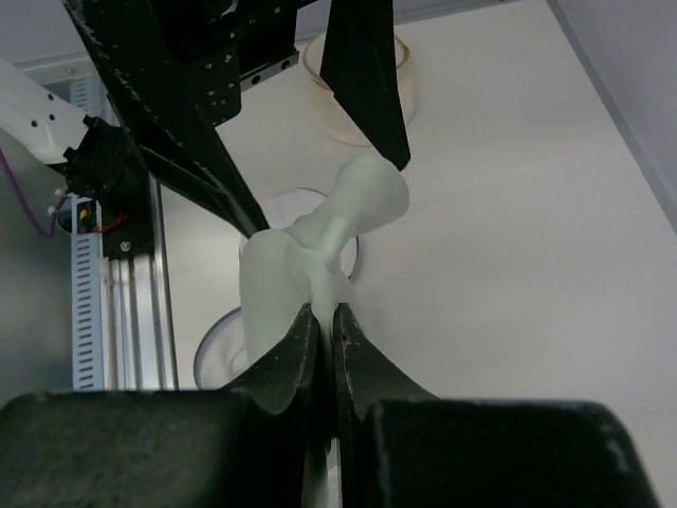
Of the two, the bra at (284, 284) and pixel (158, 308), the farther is pixel (158, 308).
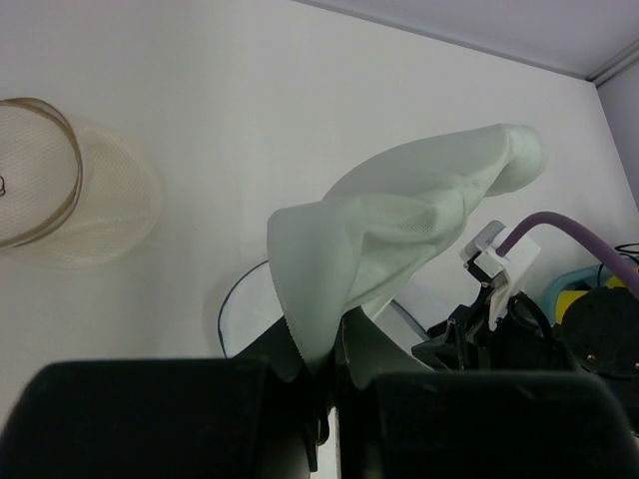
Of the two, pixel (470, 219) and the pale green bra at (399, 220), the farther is pixel (470, 219).
